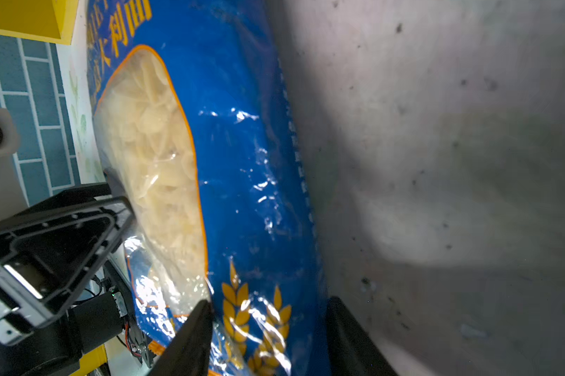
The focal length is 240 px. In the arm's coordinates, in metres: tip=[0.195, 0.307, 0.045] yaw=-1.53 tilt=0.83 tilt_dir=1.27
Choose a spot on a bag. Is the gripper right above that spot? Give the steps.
Bag: at (232, 138)
Spot straight below the gripper: (262, 310)
Error right in the image ≈ -0.003 m
Error up in the image ≈ 0.063 m
Image right, in the arm's axes = (cos(yaw), sin(yaw)) = (cos(-1.53), sin(-1.53)) = (0.041, -0.999)
Image up, in the arm's axes = (-sin(yaw), cos(yaw)) = (0.999, 0.041)
Move = error right × image right + error up × image up = -0.003 × (0.041, -0.999) + 0.063 × (0.999, 0.041) = (0.063, 0.006) m
Target = tip + move = (0.195, 0.307) + (0.063, 0.006) = (0.258, 0.313) m
Distance to move = √(0.063² + 0.006²) = 0.063 m
Lined up (within 0.02 m)? 0.063 ≥ 0.02, so no
